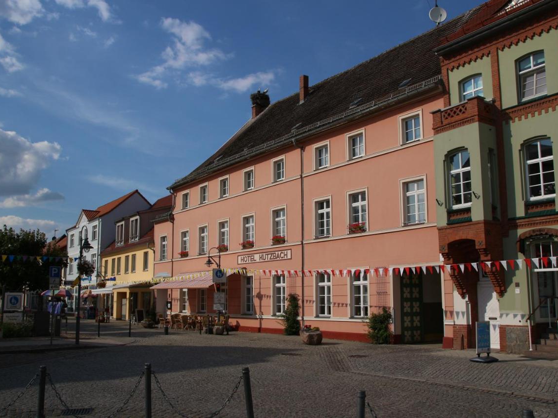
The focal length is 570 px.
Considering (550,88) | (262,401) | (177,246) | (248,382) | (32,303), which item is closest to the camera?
(248,382)

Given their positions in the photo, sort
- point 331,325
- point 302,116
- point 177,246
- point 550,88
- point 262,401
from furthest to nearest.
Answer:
point 177,246
point 302,116
point 331,325
point 550,88
point 262,401

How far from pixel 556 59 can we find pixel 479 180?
411cm

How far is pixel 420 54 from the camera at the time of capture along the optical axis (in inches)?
961

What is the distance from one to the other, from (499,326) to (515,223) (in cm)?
321

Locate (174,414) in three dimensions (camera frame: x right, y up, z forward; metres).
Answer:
(-1.70, -3.35, 9.26)

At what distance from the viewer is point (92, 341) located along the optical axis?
2394 cm

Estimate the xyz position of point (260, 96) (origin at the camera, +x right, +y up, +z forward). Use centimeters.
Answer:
(-128, 775, 3900)

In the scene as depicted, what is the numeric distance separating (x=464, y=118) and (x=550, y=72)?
8.93 feet

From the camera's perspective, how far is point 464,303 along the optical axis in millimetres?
18596

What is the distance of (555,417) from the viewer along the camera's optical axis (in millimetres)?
8944

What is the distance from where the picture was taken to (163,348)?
2045 cm

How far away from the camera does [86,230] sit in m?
57.3

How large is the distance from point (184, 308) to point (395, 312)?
61.5ft

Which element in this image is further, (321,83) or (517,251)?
(321,83)

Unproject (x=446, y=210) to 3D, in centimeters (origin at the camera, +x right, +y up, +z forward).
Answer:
(548, -5, 1854)

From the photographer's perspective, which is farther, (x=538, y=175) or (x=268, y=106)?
(x=268, y=106)

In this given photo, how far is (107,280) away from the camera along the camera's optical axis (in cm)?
4794

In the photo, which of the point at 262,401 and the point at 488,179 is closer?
the point at 262,401

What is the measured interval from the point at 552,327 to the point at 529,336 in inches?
41.3

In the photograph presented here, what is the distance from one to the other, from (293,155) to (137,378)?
16231 mm

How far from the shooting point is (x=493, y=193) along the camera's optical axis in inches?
699

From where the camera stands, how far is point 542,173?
1690 cm
